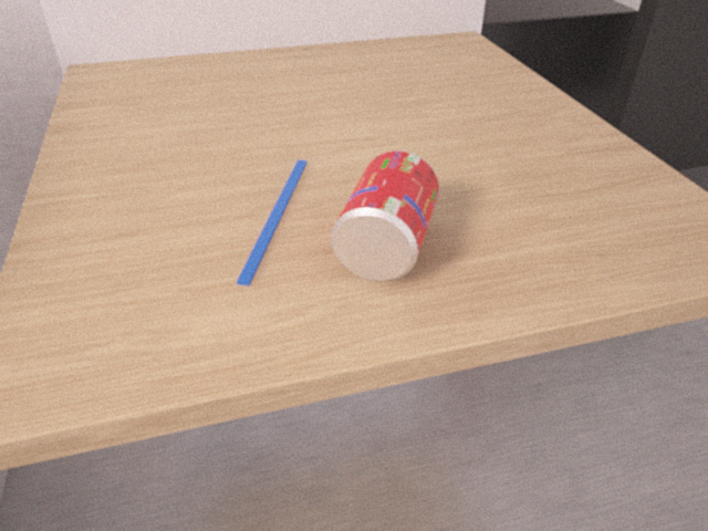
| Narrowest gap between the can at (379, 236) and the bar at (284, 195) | 7.1 centimetres |
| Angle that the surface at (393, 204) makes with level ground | 18° |
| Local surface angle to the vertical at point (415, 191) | 51° |
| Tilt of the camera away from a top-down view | 51° |
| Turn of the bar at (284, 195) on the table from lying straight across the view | 81° |
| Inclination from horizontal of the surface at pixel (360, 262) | 90° |
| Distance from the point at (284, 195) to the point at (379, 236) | 17.4 centimetres |
